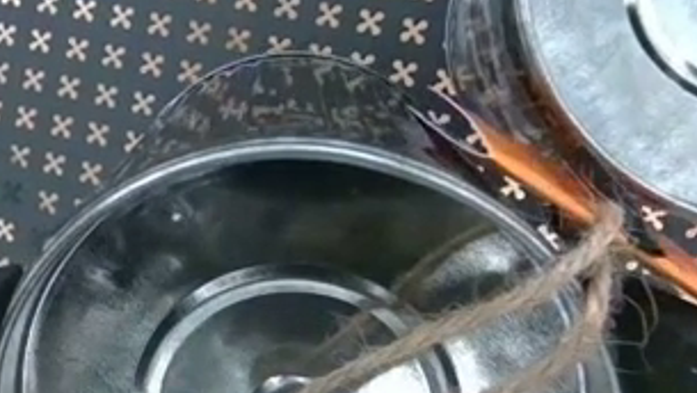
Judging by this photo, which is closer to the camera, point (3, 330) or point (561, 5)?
point (3, 330)

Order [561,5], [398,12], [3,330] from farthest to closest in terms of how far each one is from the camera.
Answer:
[398,12] → [561,5] → [3,330]

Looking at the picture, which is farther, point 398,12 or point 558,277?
point 398,12

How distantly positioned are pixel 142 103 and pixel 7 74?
0.138ft

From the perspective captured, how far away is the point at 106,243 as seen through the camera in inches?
3.36

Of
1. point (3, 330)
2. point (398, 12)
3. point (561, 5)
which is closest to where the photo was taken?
point (3, 330)

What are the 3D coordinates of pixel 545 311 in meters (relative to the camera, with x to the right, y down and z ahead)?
(0.022, 0.013, 0.093)

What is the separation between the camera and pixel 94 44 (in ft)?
0.657

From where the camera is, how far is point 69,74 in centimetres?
20.1

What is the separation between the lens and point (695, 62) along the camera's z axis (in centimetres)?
11.2

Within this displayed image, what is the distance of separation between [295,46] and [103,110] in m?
0.058

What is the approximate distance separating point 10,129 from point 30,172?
14 mm

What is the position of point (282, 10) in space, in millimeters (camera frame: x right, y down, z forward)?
(-18, -51, 199)

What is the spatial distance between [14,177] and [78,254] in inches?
5.42

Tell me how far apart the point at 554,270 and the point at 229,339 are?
0.039 m

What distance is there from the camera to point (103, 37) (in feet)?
0.656

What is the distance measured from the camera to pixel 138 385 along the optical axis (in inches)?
3.72

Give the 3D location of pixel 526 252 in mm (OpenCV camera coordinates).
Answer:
(20, 6, 90)

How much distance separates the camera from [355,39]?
19.9 cm

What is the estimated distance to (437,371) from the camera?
0.303ft

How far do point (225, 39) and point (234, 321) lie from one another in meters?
0.124

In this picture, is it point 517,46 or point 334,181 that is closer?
point 334,181

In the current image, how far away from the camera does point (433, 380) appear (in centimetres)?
9.2
